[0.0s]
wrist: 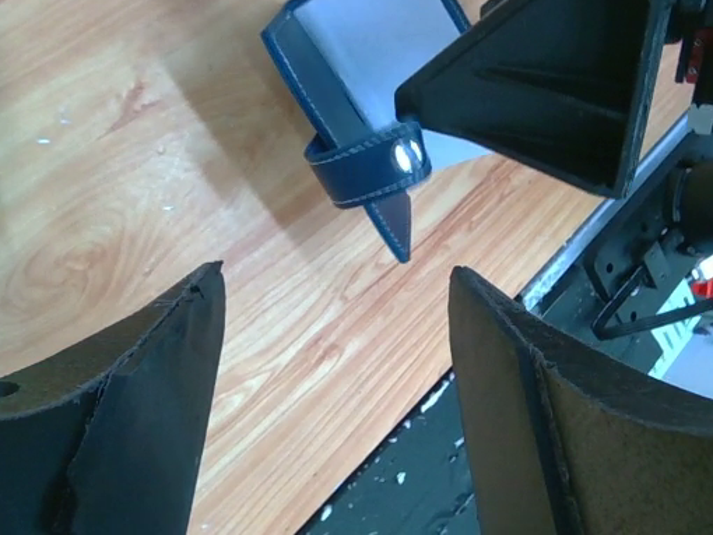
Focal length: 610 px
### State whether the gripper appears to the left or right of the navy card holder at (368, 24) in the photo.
Left

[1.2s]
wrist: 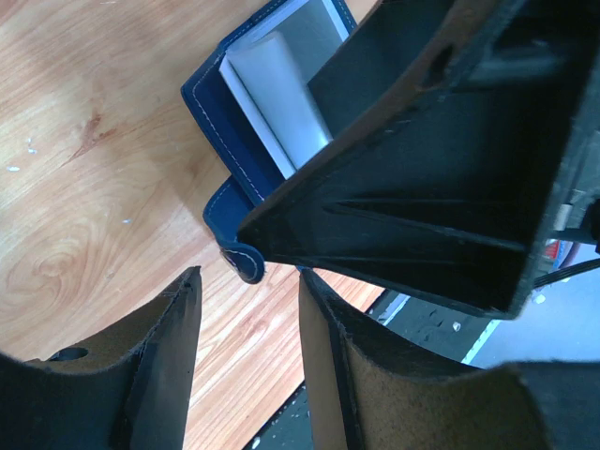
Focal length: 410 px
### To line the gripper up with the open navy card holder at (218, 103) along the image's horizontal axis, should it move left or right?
Left

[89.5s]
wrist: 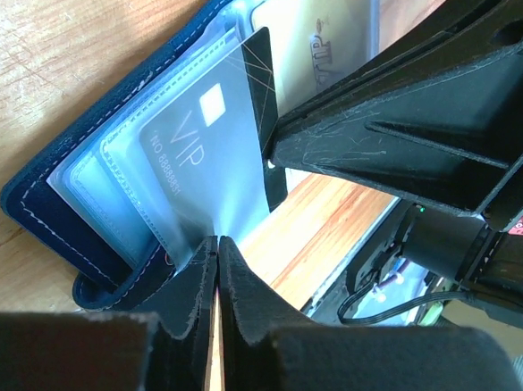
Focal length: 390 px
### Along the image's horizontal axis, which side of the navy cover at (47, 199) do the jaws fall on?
Right

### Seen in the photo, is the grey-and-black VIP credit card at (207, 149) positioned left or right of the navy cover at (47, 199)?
Right

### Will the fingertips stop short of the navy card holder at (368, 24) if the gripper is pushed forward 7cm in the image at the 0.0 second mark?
Yes

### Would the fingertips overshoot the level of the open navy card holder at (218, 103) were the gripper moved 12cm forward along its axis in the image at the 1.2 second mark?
Yes

